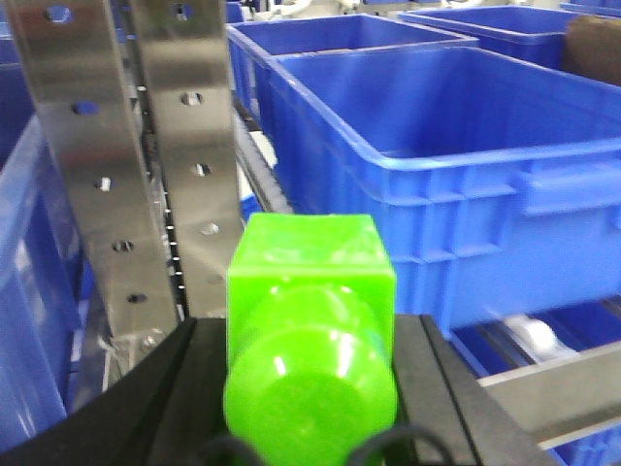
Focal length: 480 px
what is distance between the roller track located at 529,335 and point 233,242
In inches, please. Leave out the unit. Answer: 10.5
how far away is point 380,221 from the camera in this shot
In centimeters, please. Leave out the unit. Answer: 34.8
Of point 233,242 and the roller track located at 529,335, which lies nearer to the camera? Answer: point 233,242
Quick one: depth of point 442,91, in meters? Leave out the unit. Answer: 0.757
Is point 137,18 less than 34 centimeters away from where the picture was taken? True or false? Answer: true
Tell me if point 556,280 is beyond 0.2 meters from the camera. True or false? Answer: true
